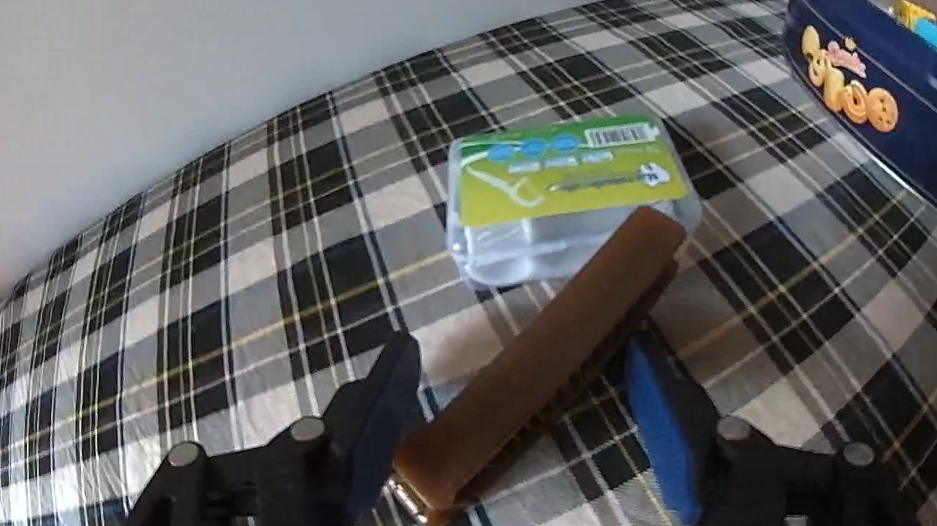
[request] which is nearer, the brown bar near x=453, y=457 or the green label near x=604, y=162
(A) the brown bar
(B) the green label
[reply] (A) the brown bar
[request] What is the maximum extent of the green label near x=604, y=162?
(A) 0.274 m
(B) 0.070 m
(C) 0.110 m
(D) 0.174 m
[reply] (B) 0.070 m
